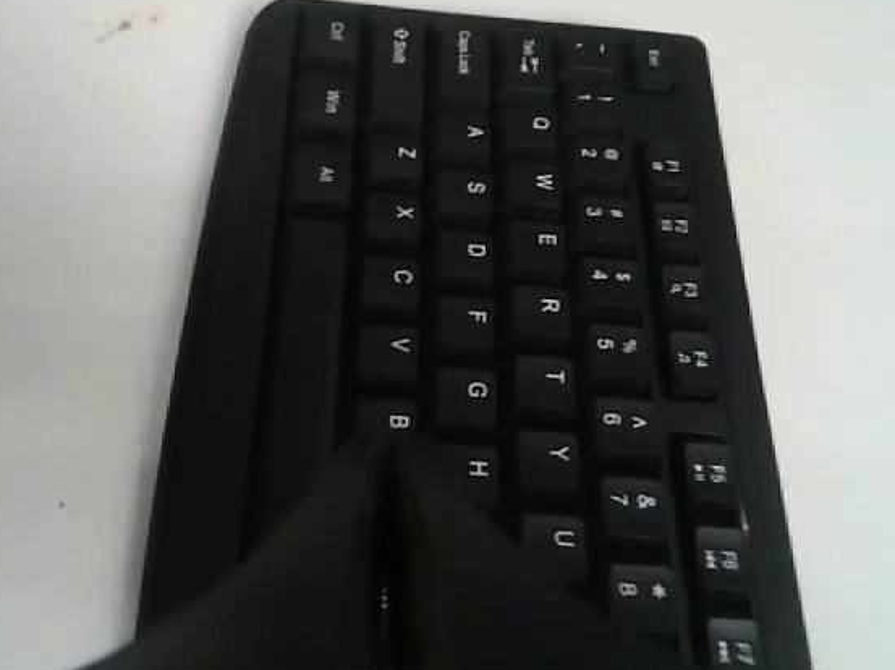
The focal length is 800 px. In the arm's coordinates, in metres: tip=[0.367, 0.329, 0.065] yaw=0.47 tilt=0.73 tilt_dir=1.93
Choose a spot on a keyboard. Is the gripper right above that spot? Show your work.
Keyboard: at (468, 240)
Spot straight below the gripper: (341, 563)
Gap right in the image ≈ 0.030 m
Gap up in the image ≈ 0.080 m
Image right, in the arm's axes = (cos(yaw), sin(yaw)) = (cos(0.47), sin(0.47)) = (0.892, 0.453)
Image up, in the arm's axes = (-sin(yaw), cos(yaw)) = (-0.453, 0.892)
Move = gap right · image right + gap up · image up = 0.030 · (0.892, 0.453) + 0.080 · (-0.453, 0.892) = (-0.009, 0.085) m
Target = tip + move = (0.367, 0.329) + (-0.009, 0.085) = (0.358, 0.414) m
Length of the move = √((-0.009)² + 0.085²) = 0.085 m
Lined up (within 0.02 m)? 0.085 ≥ 0.02, so no
